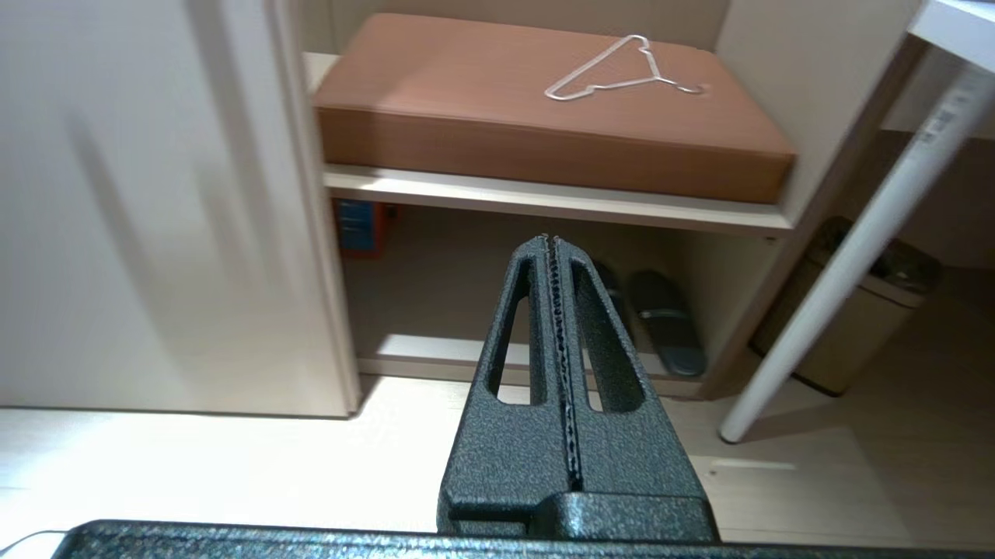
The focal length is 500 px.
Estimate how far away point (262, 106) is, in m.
0.510
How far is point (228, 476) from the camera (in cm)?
78.0
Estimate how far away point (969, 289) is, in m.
1.276
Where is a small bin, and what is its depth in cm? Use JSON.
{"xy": [892, 289], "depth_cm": 81.9}
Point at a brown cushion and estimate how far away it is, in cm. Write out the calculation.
Pixel: (433, 103)
Endpoints: (321, 84), (776, 127)
Apparent span = √((776 - 321)² + (127 - 84)²) = 457 px
Physical span ≈ 65.1 cm
Depth = focal length × physical span / apparent span = 500 × 65.1 / 457 = 71.2 cm
